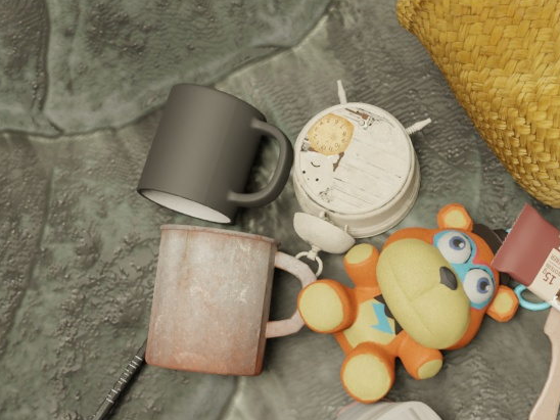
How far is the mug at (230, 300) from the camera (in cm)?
70.8
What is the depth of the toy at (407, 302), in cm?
70.9
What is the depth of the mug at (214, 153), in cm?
73.0
